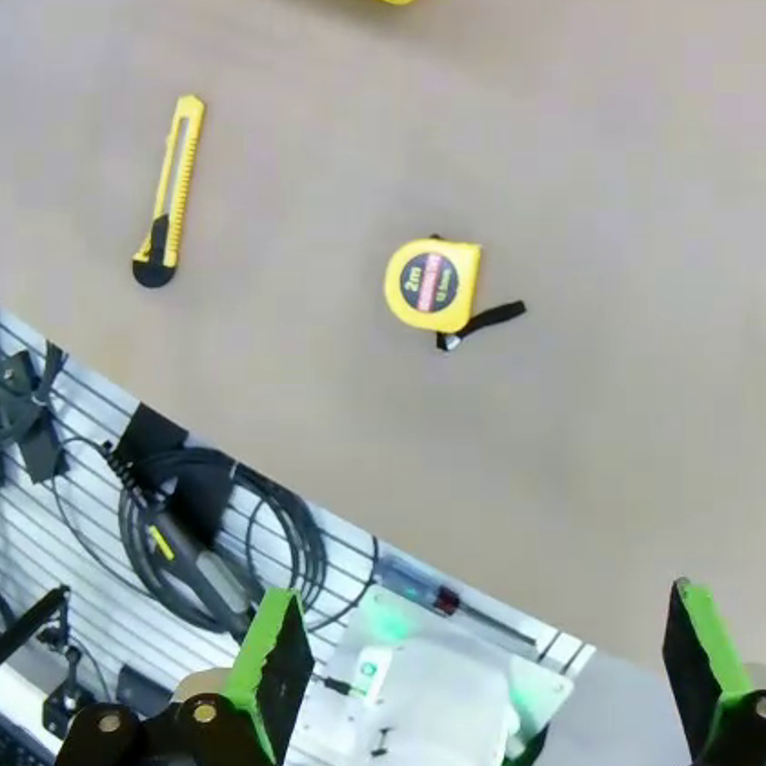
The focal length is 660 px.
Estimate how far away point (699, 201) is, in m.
0.412
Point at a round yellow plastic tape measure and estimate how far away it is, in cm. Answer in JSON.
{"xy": [430, 282], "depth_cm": 41.9}
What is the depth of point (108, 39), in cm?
41.4
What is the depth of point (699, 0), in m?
0.379
